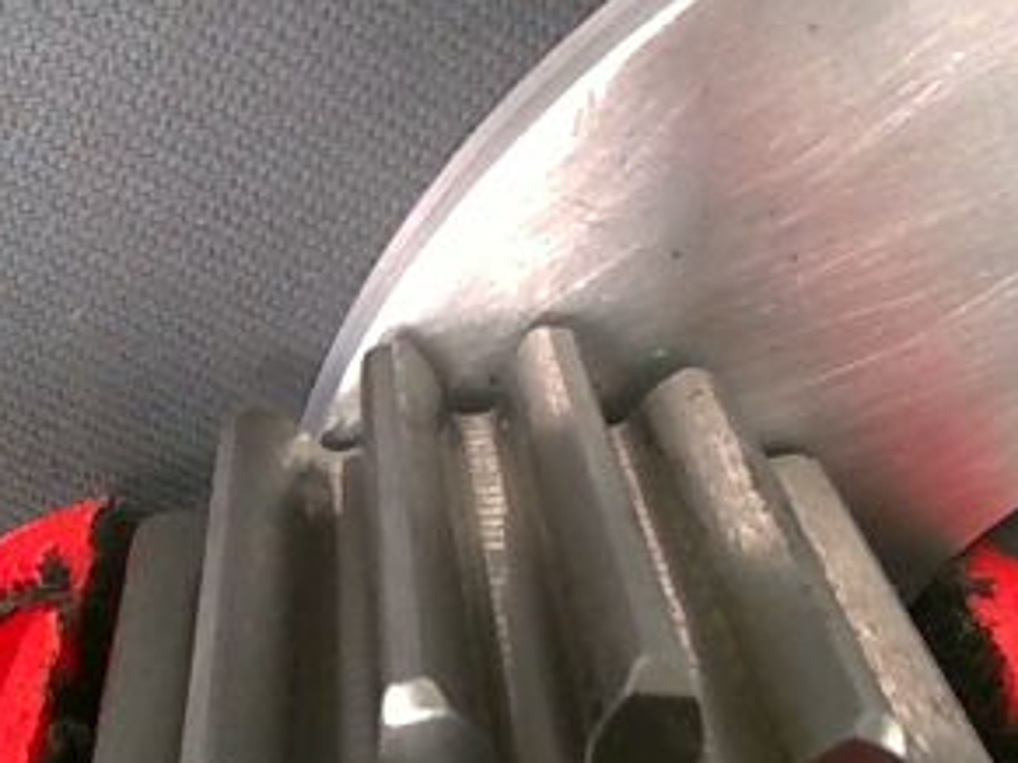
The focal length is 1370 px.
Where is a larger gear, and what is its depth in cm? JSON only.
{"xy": [526, 708], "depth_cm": 6.5}
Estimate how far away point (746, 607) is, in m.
0.068
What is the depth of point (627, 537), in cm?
6.8
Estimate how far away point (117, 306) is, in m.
0.094
